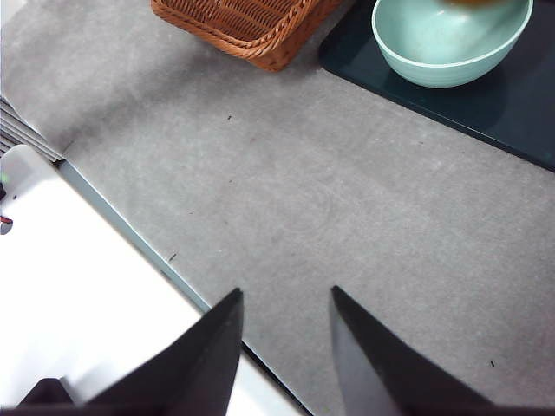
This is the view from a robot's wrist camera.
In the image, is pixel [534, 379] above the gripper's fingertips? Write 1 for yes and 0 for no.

0.

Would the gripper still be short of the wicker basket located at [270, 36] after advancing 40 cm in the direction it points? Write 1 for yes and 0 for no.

0

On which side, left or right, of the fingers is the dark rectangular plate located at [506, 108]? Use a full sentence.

Relative to the end effector, the dark rectangular plate located at [506, 108] falls on the right.

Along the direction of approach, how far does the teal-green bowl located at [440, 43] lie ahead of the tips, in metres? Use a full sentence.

Along where the gripper points, the separation between its tips and the teal-green bowl located at [440, 43] is 0.293 m.

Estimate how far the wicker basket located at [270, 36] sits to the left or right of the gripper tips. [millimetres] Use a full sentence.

The arm's lateral step to align the jaws with the wicker basket located at [270, 36] is 12 mm left.

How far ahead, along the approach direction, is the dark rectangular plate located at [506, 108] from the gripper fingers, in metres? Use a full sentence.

Looking down the gripper's axis, the fingertips are behind the dark rectangular plate located at [506, 108] by 0.229 m.

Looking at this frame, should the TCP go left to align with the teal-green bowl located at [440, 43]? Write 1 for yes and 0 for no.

0

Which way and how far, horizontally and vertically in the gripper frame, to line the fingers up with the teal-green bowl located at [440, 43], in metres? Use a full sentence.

Aligning the claw with the teal-green bowl located at [440, 43] in the gripper's frame takes 0.145 m right and 0.082 m up.

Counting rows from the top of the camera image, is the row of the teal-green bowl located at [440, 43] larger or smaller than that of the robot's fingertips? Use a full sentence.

The row number is smaller for the teal-green bowl located at [440, 43].

